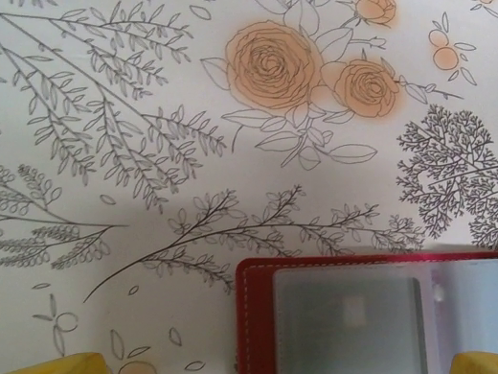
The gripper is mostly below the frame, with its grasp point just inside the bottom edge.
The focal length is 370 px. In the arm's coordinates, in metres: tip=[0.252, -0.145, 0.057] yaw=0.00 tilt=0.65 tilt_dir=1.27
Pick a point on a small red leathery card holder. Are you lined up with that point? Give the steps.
Small red leathery card holder: at (350, 339)
Going straight down, the gripper lands at: (268, 347)
Offset right in the picture ≈ 0.028 m
Offset up in the picture ≈ 0.002 m
Picture right, in the arm's axes = (cos(yaw), sin(yaw)) = (cos(0.00), sin(0.00)) = (1.000, 0.000)
Picture up, in the arm's axes = (-sin(yaw), cos(yaw)) = (0.000, 1.000)
Move = offset right × picture right + offset up × picture up = 0.028 × (1.000, 0.000) + 0.002 × (0.000, 1.000) = (0.028, 0.002) m
Target = tip + move = (0.252, -0.145) + (0.028, 0.002) = (0.280, -0.143) m
Length of the move = √(0.028² + 0.002²) = 0.028 m
Lined up (within 0.02 m)? 0.028 ≥ 0.02, so no
